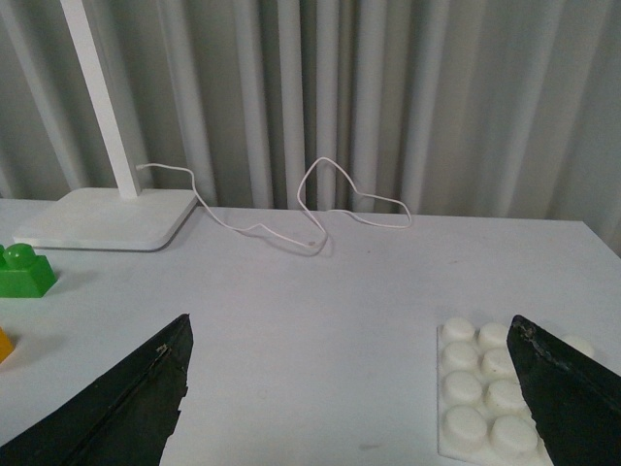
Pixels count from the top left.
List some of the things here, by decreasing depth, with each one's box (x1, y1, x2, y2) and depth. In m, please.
white lamp stand: [14, 0, 196, 250], 0.537 m
gray curtain: [0, 0, 621, 253], 0.535 m
green toy block: [0, 244, 56, 298], 0.402 m
orange toy block: [0, 327, 14, 363], 0.348 m
white building block plate: [438, 317, 593, 466], 0.291 m

